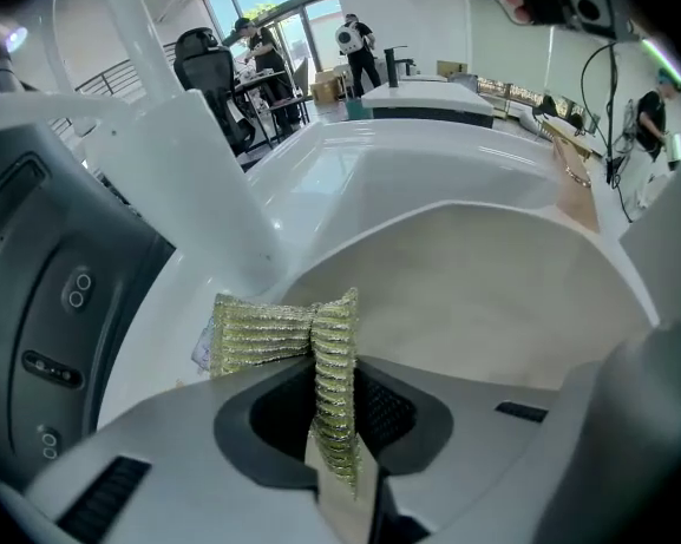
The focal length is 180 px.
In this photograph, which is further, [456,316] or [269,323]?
[456,316]

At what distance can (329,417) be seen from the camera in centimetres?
8.8

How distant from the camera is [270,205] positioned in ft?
0.537

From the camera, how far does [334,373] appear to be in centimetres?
8.9

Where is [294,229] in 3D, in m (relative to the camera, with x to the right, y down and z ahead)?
(-0.039, -0.037, 0.147)

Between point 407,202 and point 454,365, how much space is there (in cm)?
17.6

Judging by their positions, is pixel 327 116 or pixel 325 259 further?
pixel 327 116

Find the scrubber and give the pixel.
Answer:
(327, 372)

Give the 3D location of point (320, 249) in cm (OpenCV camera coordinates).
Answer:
(-1.6, -1.8, 14.0)

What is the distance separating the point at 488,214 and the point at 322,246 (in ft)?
0.410

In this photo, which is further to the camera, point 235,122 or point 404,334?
point 235,122

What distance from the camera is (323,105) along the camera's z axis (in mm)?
2484

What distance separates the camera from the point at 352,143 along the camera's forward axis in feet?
0.677

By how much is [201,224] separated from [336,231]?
0.108 meters

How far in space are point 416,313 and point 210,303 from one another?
0.163 m

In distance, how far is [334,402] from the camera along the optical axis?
0.290 feet

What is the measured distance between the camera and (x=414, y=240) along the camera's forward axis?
117 mm

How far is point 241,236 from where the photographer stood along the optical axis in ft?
0.279
